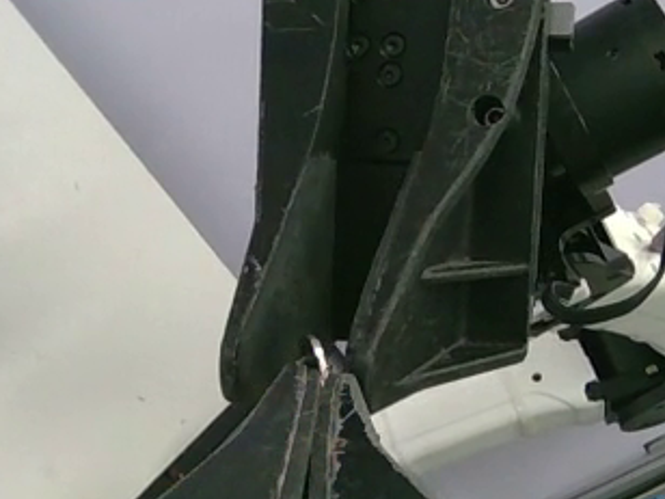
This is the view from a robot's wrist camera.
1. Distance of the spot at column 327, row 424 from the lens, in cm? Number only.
11
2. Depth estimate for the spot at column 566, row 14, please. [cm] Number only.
24
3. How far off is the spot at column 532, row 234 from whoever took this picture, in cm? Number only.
21
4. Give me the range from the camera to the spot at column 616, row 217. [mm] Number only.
397
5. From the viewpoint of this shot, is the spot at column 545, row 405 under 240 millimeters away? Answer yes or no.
No
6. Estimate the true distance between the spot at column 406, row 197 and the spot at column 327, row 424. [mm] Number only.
79
